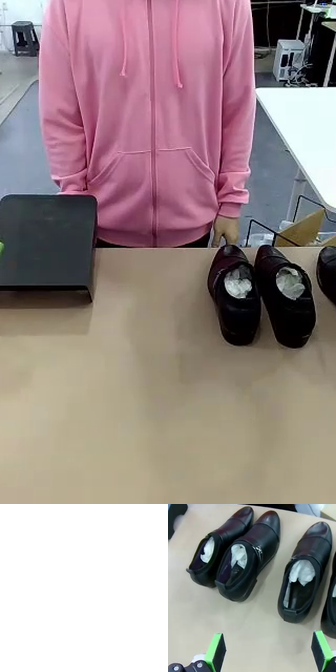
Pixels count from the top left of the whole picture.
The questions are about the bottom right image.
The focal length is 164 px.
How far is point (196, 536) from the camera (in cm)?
51.3
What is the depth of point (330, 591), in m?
0.29
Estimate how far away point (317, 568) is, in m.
0.30
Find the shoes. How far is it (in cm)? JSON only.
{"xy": [250, 554], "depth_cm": 34.4}
